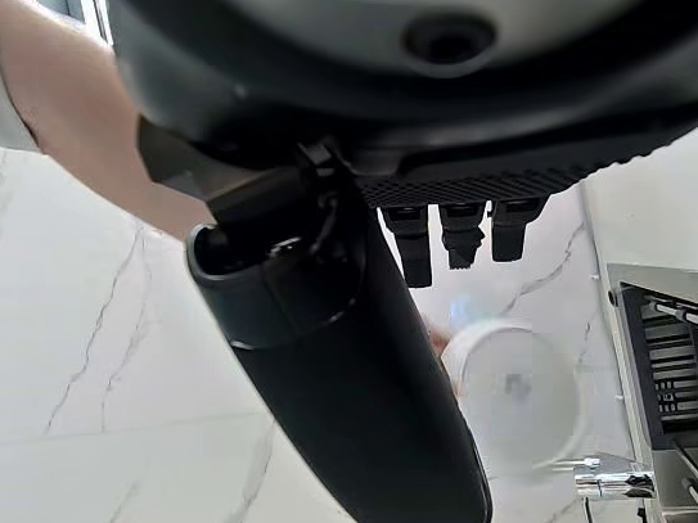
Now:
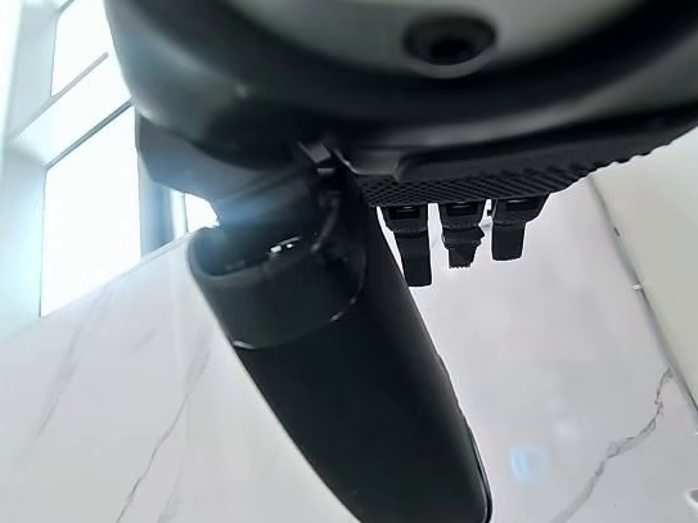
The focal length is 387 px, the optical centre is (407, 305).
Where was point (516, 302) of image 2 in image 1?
hidden
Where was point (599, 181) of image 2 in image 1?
hidden
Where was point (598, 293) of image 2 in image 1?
hidden
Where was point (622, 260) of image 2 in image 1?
hidden
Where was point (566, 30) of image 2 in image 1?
on the gripper
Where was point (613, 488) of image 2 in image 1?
[520, 317]
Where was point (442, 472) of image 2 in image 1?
on the gripper
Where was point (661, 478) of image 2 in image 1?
[557, 310]
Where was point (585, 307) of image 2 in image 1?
hidden
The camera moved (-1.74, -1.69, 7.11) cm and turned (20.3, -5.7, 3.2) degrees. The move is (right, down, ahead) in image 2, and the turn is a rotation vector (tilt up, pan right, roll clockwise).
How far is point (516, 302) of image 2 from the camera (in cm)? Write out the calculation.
Match in image 1: hidden, so can't triangulate
Depth by eye ≈ 67.1 cm
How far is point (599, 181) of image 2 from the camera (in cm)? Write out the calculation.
Match in image 1: hidden, so can't triangulate
Depth by eye ≈ 64.5 cm
